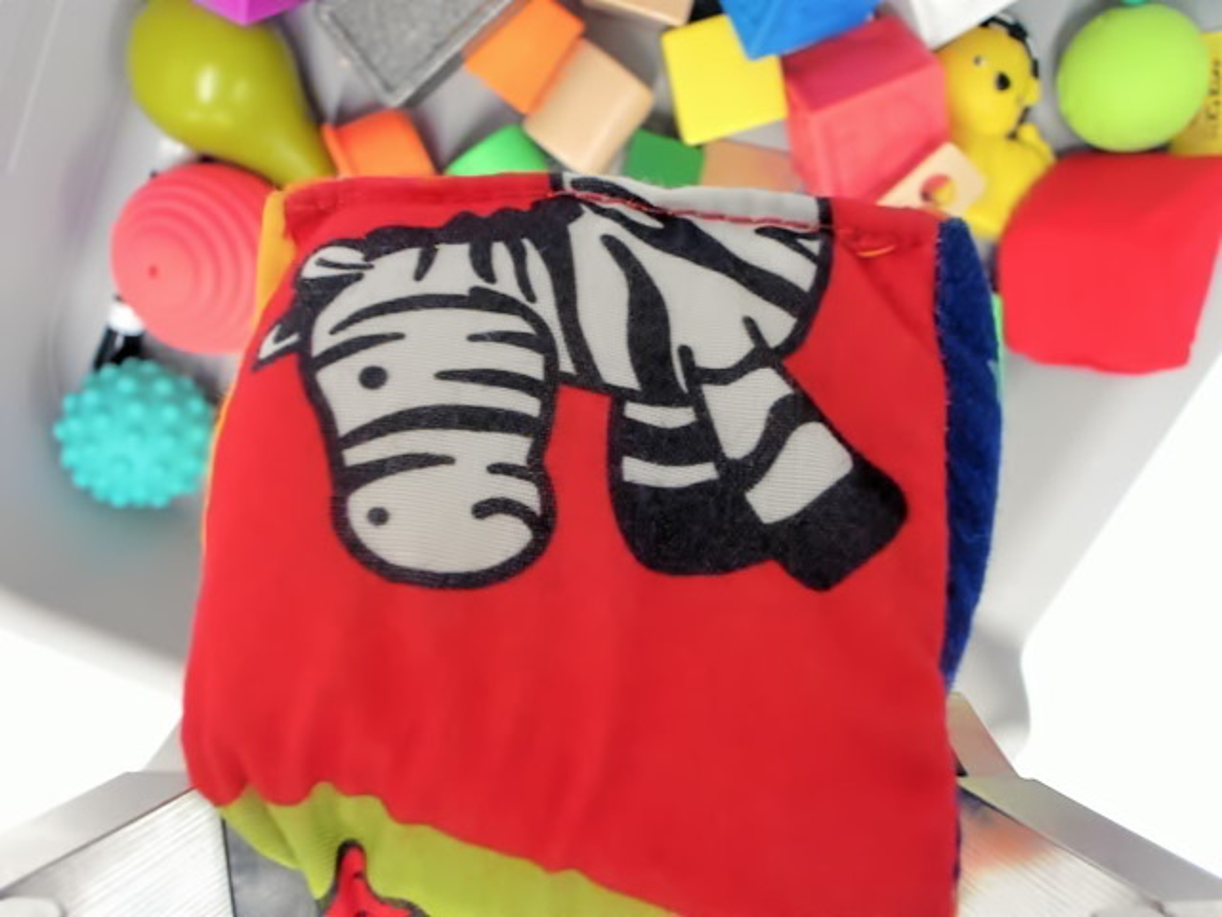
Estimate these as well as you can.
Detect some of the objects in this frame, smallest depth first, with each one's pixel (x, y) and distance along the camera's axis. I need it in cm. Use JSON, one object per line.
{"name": "red block", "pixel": [867, 104], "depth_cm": 39.0}
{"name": "coral ridged ball", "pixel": [184, 251], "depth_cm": 39.2}
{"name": "olive green maraca", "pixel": [230, 92], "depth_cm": 39.7}
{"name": "light green ball", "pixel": [1137, 75], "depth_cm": 39.9}
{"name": "red block", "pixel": [1108, 262], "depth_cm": 40.1}
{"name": "natural wooden block", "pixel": [948, 184], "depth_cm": 40.6}
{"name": "yellow block", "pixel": [718, 92], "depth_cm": 40.8}
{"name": "yellow bear toy", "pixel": [991, 71], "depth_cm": 41.3}
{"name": "natural wooden block", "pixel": [594, 104], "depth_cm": 41.8}
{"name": "orange block", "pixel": [518, 60], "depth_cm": 42.1}
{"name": "teal spiky ball", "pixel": [138, 432], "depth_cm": 43.5}
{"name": "natural wooden block", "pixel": [728, 163], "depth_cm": 45.0}

